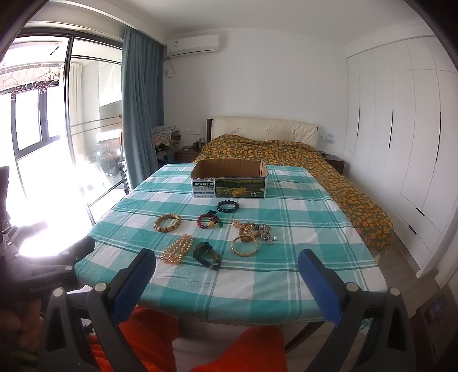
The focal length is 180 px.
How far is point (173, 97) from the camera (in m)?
2.52
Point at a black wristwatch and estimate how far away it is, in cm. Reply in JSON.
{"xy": [204, 247], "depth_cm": 39.6}
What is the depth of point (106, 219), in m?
0.53
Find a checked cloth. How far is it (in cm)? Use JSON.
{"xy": [260, 288], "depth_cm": 31.9}
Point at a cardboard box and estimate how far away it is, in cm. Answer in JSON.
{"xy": [232, 172], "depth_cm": 81.1}
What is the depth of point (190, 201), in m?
0.65
